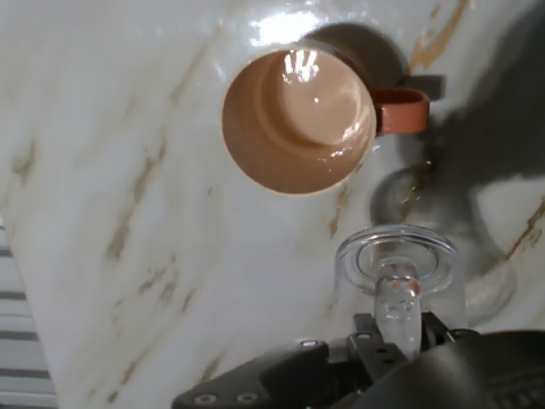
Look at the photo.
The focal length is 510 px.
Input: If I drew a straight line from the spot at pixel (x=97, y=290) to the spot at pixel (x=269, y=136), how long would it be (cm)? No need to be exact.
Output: I get 22 cm.
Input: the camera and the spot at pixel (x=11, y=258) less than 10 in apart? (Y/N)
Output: N.
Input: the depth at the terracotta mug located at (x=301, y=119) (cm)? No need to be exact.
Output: I'd estimate 36 cm.
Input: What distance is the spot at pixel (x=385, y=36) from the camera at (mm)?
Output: It's roughly 340 mm from the lens.
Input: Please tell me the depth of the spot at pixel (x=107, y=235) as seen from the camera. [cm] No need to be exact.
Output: Looks like 44 cm.
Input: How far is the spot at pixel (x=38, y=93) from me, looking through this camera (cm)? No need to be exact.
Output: I'd estimate 41 cm.
